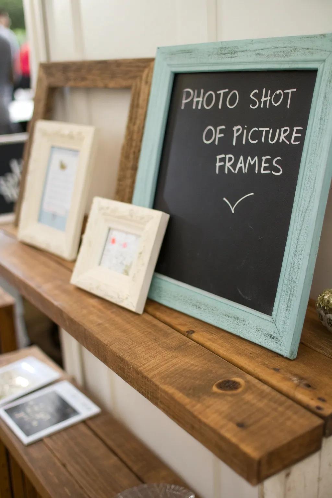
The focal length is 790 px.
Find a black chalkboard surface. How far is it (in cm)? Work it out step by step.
Position in the image: (231, 182)
Endpoints: (219, 295), (245, 72)
Span in the image = √((245 − 219)² + (295 − 72)²) = 225 px
Physical span ≈ 34.0 cm
Depth = focal length × physical span / span in the image = 790 × 34.0 / 225 = 119.4 cm
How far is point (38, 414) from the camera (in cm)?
162.9
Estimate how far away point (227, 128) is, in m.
1.21
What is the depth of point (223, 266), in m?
1.21
